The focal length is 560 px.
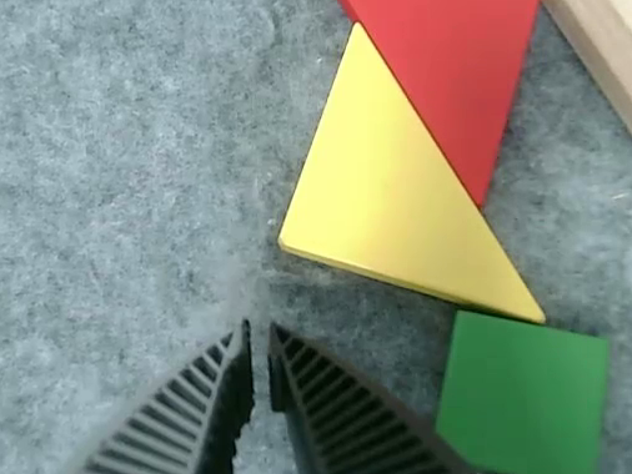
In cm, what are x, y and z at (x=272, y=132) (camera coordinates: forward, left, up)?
(16.1, 1.2, 2.9)

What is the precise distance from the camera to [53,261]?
159mm

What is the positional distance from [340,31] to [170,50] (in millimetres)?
51

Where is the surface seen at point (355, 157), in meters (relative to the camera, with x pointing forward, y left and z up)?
(0.148, -0.010, 0.021)

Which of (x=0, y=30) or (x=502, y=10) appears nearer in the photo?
(x=502, y=10)

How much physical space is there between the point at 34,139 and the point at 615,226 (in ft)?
0.537

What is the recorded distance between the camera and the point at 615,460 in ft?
0.433

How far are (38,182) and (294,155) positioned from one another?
7.6 centimetres

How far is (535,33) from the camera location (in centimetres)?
16.1

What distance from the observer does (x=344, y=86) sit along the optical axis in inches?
6.06

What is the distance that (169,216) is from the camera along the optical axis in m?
0.158

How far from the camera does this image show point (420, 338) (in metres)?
0.143

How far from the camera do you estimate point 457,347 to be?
0.131 metres

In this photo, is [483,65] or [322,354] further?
[483,65]

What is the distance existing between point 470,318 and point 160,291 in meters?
0.082

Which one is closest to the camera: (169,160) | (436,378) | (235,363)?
(235,363)

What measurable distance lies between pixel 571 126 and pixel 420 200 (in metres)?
0.047

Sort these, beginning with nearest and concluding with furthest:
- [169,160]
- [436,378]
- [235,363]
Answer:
[235,363] < [436,378] < [169,160]

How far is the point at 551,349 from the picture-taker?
12.7cm

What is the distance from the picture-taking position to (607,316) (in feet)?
0.461

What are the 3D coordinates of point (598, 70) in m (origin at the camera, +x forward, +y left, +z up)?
(0.155, -0.076, 0.045)

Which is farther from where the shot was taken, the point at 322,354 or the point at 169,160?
the point at 169,160
